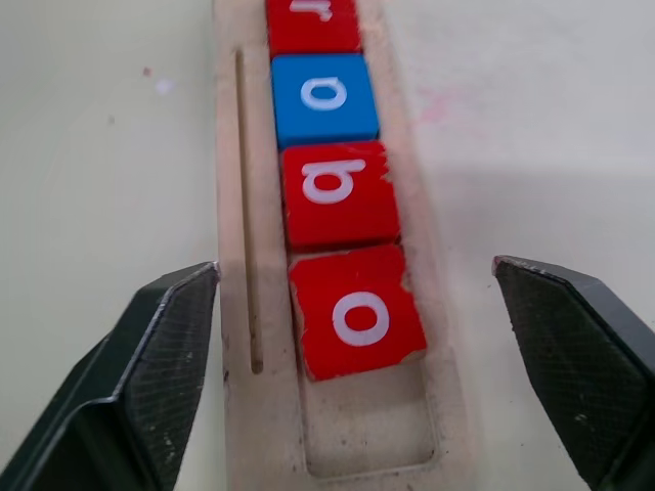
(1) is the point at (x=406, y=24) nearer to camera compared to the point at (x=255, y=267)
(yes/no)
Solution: No.
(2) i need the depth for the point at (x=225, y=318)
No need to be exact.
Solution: 10 cm.
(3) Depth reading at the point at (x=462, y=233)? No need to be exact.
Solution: 12 cm.
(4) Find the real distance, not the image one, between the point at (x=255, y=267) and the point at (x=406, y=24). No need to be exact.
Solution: 11 cm.
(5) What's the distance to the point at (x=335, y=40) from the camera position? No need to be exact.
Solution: 14 cm.
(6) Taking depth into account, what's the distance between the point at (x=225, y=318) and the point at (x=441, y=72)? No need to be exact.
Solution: 11 cm.
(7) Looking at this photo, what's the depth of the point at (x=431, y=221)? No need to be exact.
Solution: 12 cm.
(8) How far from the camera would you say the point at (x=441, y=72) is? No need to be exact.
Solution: 14 cm.
